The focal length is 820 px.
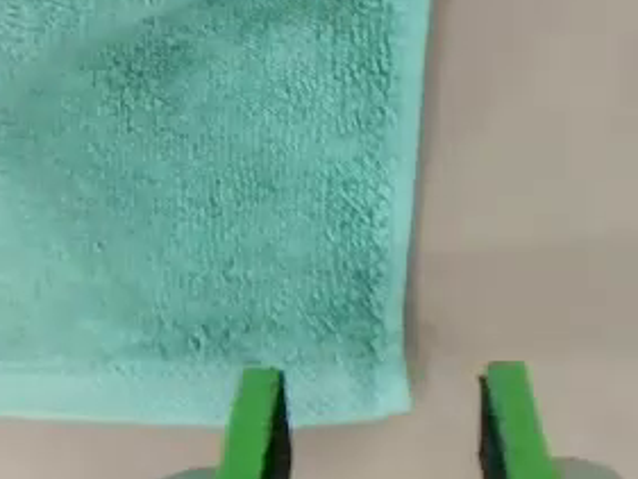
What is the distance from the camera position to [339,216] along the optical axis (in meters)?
0.19

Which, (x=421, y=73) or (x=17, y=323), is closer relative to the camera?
(x=421, y=73)

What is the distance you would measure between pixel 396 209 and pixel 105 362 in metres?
0.08

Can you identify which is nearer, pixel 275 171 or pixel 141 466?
pixel 275 171

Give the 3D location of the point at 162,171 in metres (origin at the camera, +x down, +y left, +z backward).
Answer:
(-0.016, 0.037, -0.190)

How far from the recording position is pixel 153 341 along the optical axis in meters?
0.20

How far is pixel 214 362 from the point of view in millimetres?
205

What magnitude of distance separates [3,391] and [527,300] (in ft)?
0.46

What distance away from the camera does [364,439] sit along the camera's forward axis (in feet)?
0.70

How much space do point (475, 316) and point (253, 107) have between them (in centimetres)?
7.5

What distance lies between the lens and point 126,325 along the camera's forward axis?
0.665ft

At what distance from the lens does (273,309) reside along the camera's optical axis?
200 mm

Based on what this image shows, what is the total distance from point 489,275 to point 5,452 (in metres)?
0.14

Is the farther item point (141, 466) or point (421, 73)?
point (141, 466)

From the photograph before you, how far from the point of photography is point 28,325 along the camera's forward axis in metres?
0.20

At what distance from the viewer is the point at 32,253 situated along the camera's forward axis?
197mm

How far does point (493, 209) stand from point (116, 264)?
0.302 ft

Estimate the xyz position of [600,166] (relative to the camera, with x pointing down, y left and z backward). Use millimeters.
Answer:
(-17, -67, -189)

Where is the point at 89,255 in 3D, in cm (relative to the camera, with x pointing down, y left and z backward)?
(0.4, 5.6, -19.7)

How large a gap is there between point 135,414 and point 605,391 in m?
0.12

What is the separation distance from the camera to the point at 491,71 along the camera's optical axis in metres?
0.18
